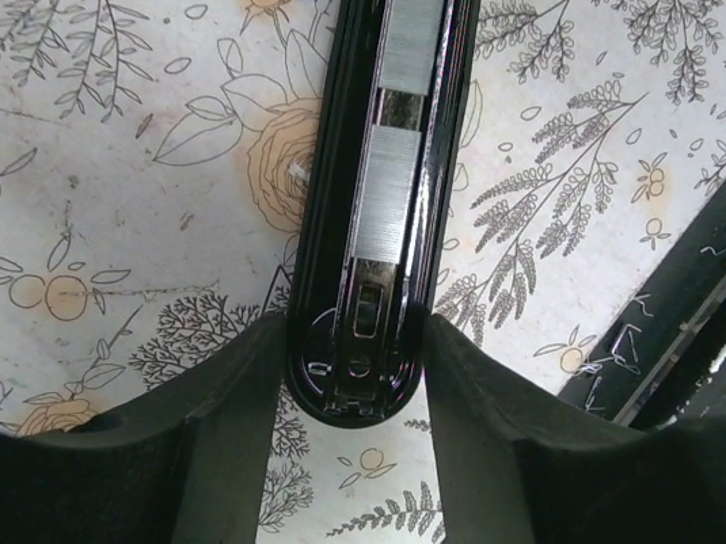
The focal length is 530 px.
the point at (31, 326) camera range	5.7 in
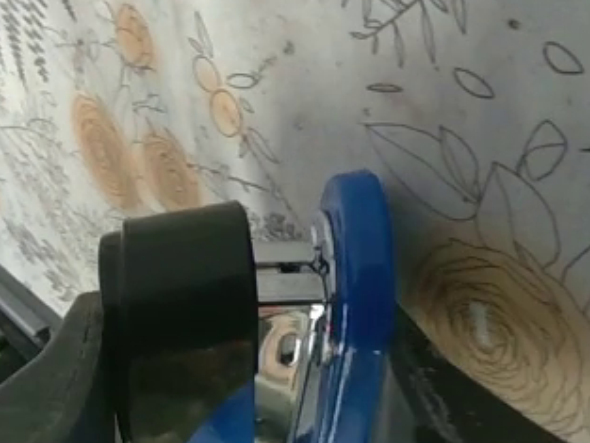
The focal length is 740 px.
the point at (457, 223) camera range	5.0 in
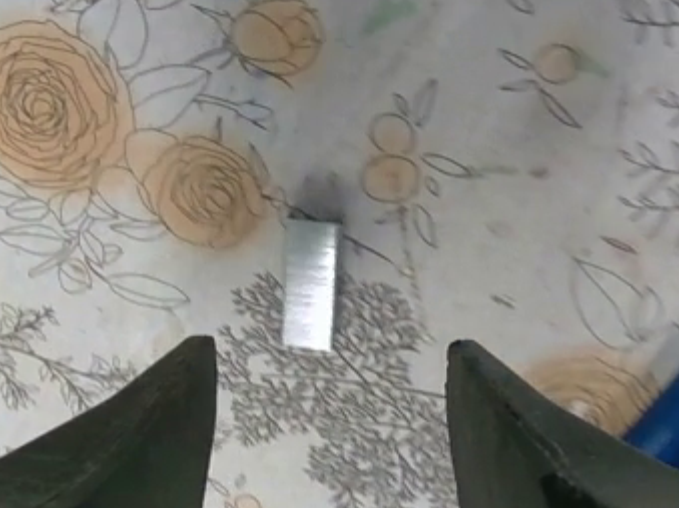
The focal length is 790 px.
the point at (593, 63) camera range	6.2 in
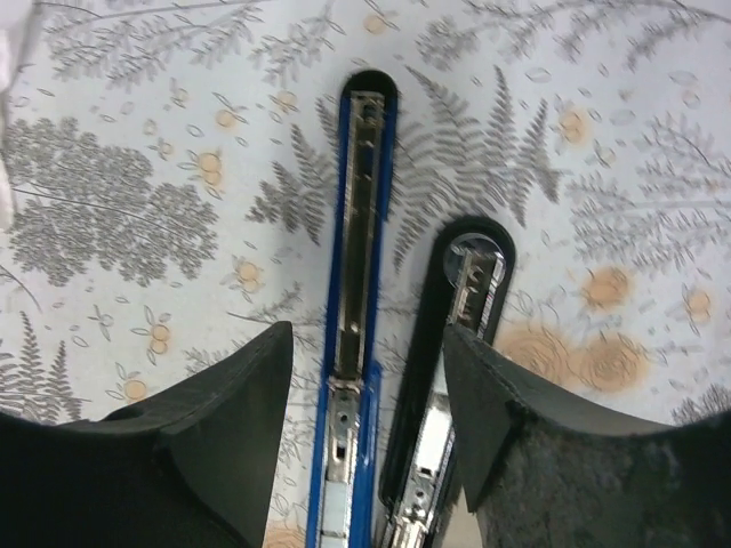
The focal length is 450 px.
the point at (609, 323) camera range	8.8 in
